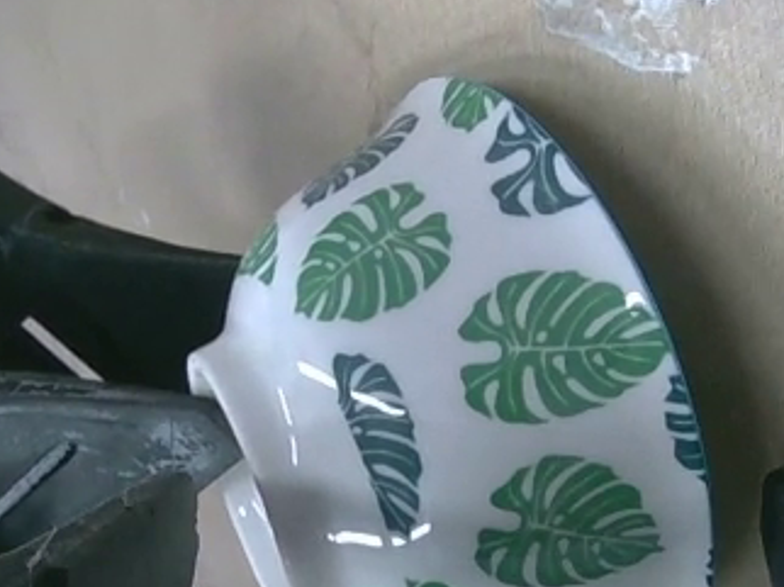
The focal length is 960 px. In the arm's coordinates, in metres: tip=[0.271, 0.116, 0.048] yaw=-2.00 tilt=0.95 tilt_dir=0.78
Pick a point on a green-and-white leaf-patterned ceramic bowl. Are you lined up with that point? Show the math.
Green-and-white leaf-patterned ceramic bowl: pixel (463, 493)
Spot straight below the gripper: (476, 484)
Offset right in the picture ≈ 0.008 m
Offset up in the picture ≈ 0.009 m
Picture right, in the arm's axes = (cos(yaw), sin(yaw)) = (cos(-2.00), sin(-2.00)) = (-0.416, -0.909)
Picture up, in the arm's axes = (-sin(yaw), cos(yaw)) = (0.909, -0.416)
Move = offset right × picture right + offset up × picture up = 0.008 × (-0.416, -0.909) + 0.009 × (0.909, -0.416) = (0.005, -0.011) m
New position = tip + move = (0.271, 0.116) + (0.005, -0.011) = (0.276, 0.105) m
Distance to move = √(0.005² + (-0.011)²) = 0.012 m
Lined up (within 0.02 m)? 0.012 < 0.02, so yes
